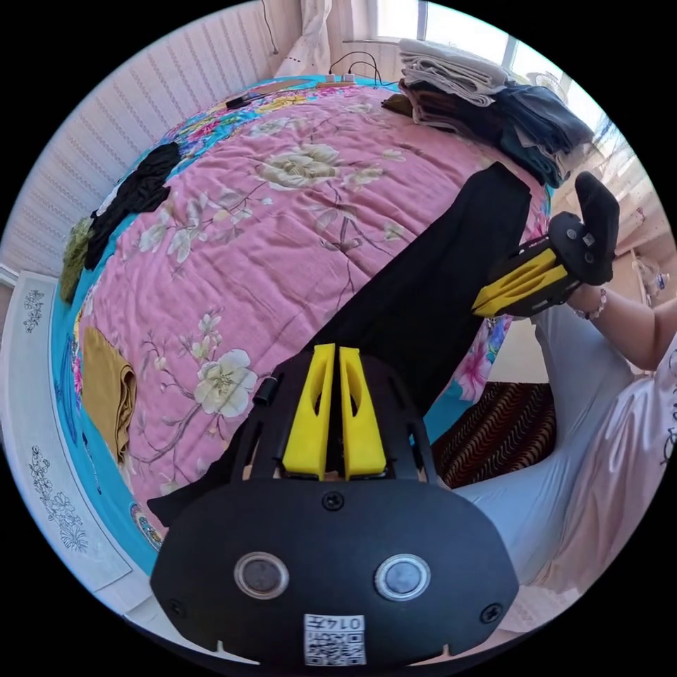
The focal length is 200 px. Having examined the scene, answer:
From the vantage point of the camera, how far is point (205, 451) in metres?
0.259

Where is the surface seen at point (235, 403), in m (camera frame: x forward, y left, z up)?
(0.269, 0.159, -0.086)

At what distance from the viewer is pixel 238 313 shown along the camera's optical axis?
290mm

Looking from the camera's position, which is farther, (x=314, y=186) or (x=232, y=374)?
(x=314, y=186)

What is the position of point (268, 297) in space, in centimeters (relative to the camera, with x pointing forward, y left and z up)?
(29.3, 11.3, 7.5)

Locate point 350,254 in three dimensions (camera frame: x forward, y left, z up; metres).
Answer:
(0.299, -0.017, 0.147)

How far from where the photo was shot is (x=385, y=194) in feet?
1.021

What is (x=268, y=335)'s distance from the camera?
11.15 inches

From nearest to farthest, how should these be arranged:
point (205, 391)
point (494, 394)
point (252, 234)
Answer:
point (205, 391) < point (252, 234) < point (494, 394)

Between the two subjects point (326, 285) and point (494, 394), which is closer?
point (326, 285)

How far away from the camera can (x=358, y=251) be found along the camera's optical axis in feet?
0.985

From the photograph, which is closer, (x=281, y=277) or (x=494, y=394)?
(x=281, y=277)

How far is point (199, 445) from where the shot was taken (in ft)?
0.851

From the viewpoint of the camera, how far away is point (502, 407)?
47.5 cm

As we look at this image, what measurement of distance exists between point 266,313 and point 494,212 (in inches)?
20.16

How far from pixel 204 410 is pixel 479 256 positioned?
0.533 meters

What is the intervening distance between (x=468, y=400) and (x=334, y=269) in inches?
12.63

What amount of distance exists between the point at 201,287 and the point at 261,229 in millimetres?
158

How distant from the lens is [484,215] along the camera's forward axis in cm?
29.5

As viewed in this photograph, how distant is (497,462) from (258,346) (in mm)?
609

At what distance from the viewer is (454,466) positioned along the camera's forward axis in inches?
19.52

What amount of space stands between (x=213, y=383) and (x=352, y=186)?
17.34 inches

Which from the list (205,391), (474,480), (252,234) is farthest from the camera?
(474,480)
